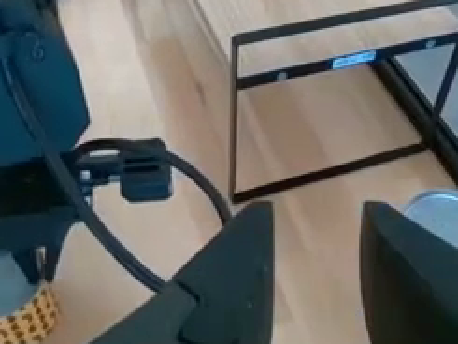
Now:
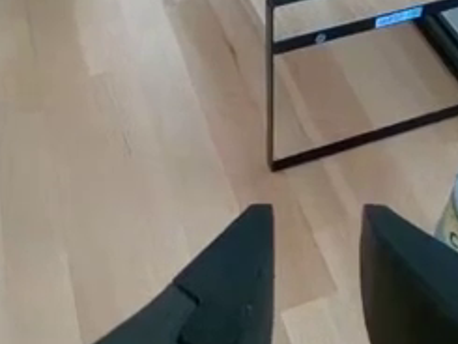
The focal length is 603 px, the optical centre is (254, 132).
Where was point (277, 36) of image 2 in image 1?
[241, 72]
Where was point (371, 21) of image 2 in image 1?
[328, 62]
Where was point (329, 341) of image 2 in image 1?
out of view
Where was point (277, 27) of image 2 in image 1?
[241, 64]
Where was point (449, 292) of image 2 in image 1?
on the gripper
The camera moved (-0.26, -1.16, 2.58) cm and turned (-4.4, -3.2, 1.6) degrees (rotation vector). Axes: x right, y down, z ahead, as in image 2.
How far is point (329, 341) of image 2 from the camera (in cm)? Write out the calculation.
In image 1: out of view, so can't triangulate
Estimated depth: about 42.5 cm
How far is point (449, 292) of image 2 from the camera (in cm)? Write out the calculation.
In image 1: it moves with the camera, so can't triangulate
Estimated depth: about 7.2 cm
